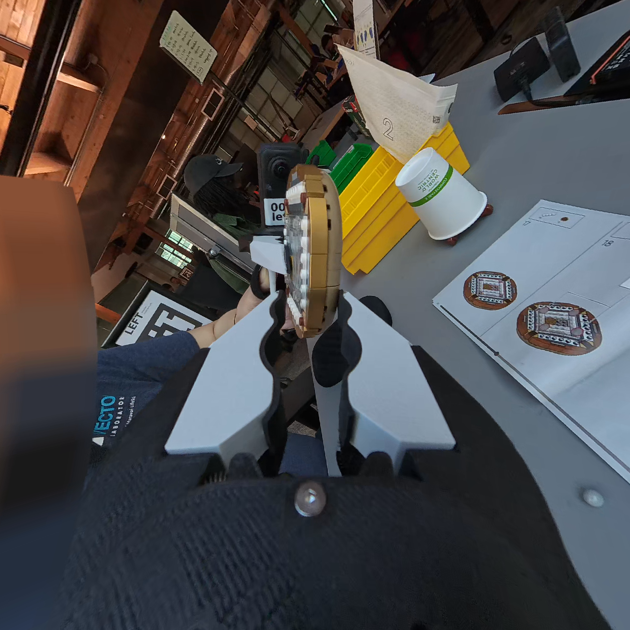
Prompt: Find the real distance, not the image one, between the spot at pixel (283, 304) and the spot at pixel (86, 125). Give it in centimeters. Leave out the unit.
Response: 588.1

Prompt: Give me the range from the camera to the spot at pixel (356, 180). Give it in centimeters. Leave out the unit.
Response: 64.4

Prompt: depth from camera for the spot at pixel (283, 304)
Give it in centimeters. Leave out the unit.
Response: 12.7

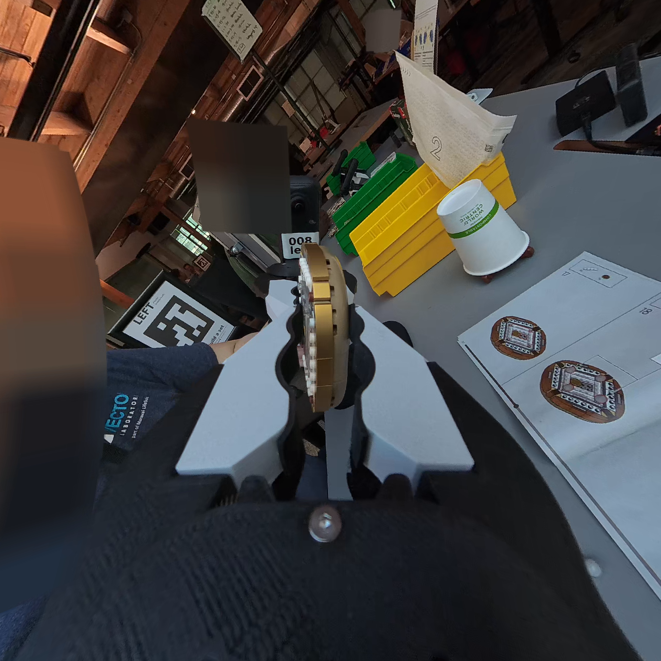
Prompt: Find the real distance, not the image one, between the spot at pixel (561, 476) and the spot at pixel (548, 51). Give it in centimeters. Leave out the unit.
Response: 358.9

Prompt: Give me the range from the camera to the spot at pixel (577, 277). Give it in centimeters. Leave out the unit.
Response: 32.4

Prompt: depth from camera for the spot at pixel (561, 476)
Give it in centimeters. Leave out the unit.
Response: 23.5

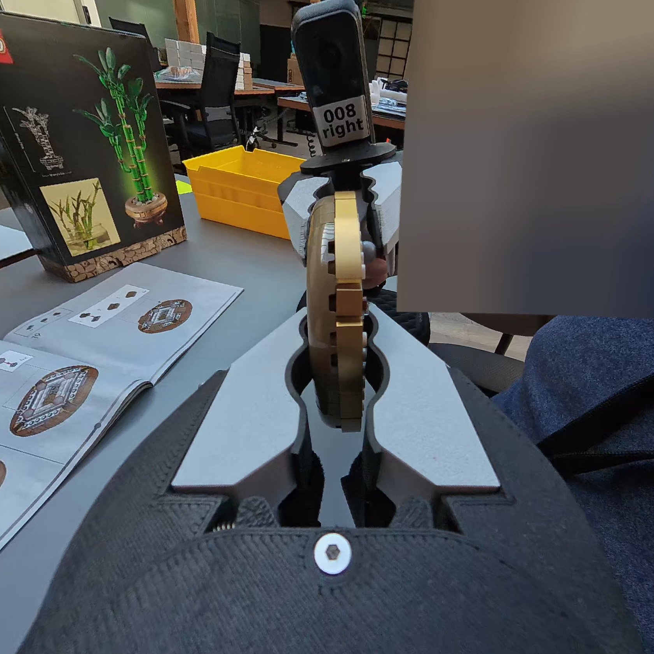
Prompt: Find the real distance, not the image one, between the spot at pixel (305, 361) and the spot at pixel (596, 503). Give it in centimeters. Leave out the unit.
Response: 15.6

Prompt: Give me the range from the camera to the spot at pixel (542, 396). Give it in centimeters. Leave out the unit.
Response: 20.5

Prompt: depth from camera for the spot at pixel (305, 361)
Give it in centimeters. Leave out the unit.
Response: 10.6

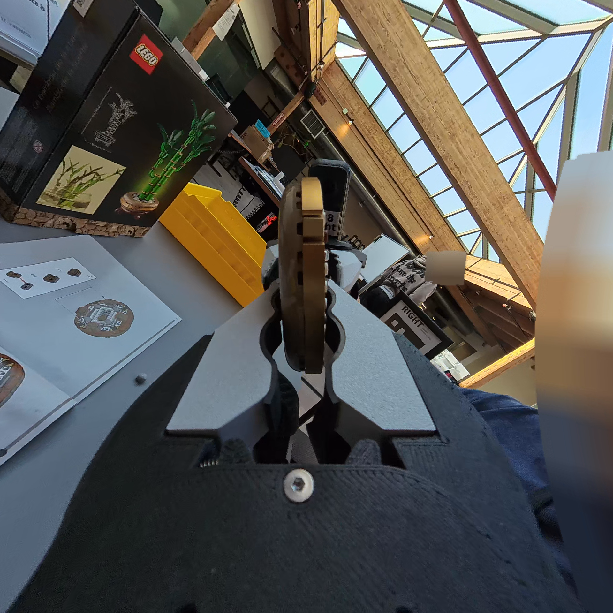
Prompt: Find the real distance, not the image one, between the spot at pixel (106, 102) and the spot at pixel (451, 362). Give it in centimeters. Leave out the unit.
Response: 551.2

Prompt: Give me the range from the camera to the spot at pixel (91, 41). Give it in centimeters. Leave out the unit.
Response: 23.5

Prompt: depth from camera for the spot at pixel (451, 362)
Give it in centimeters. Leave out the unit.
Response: 478.1

